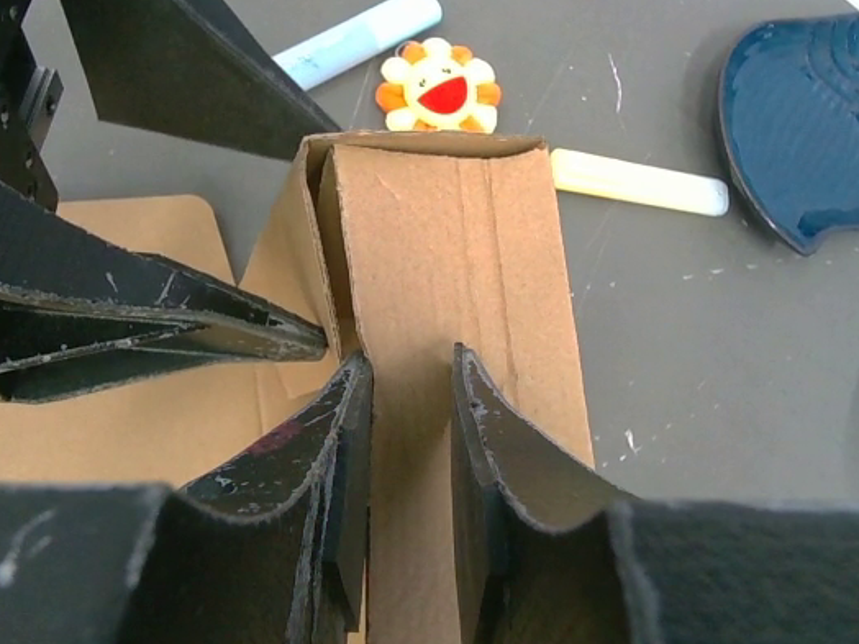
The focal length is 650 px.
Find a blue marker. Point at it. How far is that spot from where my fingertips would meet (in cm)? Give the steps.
Where the fingertips would meet: at (411, 363), depth ≈ 14.9 cm
Blue marker: at (320, 58), depth ≈ 33.7 cm
Forward = object depth − fingertip depth = 33.7 − 14.9 = 18.8 cm
Right of the fingertips ≈ -5.3 cm
Down from the fingertips ≈ -13.5 cm
Straight-line distance = √(forward² + right² + down²) = √(18.8² + (-5.3)² + (-13.5)²) = 23.7 cm
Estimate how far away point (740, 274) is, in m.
0.398
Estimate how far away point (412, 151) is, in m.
0.160
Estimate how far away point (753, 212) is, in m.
0.412
